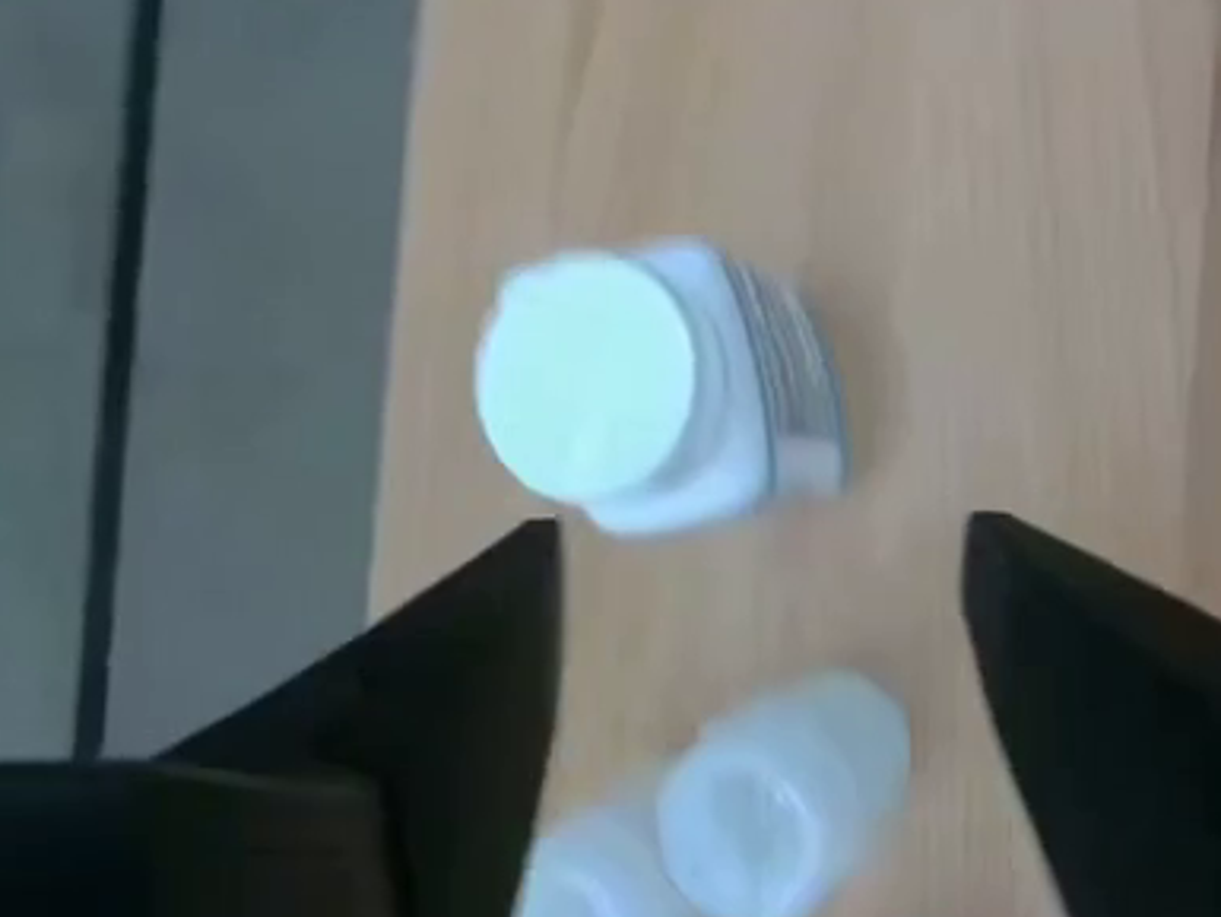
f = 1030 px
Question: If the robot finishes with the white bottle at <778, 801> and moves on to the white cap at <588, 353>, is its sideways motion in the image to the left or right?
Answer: left

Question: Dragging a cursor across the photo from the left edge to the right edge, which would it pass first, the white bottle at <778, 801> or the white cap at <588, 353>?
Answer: the white cap

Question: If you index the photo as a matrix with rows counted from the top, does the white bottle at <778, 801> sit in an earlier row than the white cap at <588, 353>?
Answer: no

